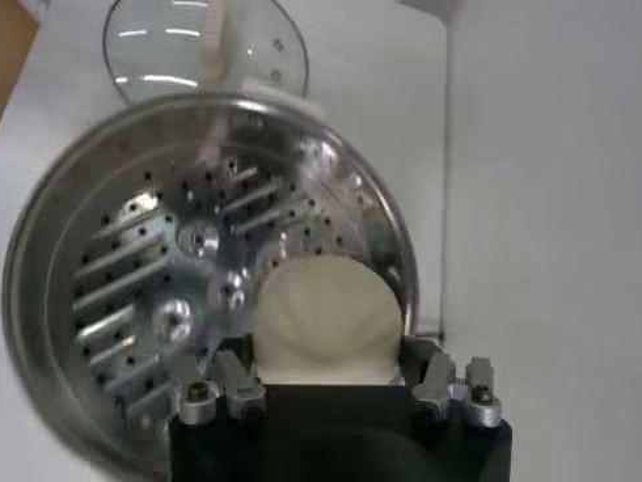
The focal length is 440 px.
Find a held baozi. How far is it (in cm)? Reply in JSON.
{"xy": [322, 317], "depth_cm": 22.3}
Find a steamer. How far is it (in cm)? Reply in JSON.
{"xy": [131, 280], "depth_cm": 36.2}
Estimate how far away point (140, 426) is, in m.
0.334
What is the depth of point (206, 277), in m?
0.379
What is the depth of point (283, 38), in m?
0.654
